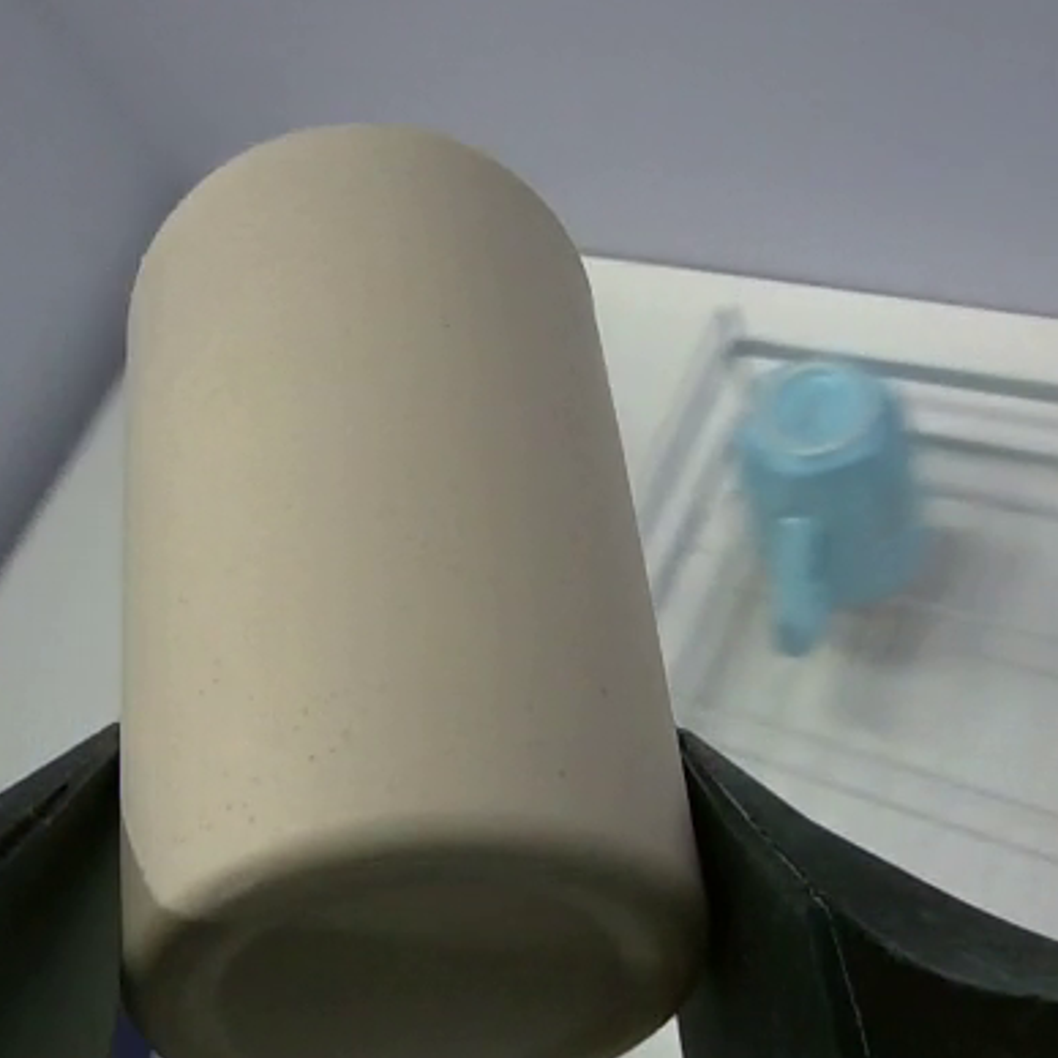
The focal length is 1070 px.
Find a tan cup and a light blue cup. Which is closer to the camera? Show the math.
Tan cup: pixel (413, 890), depth ≈ 10.1 cm
Light blue cup: pixel (827, 448), depth ≈ 43.6 cm
Comparison: 10.1 < 43.6
Closer: tan cup
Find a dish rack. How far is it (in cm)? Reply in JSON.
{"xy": [1051, 732], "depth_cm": 49.9}
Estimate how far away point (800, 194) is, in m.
0.603
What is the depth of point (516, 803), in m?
0.099
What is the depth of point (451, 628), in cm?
10.7
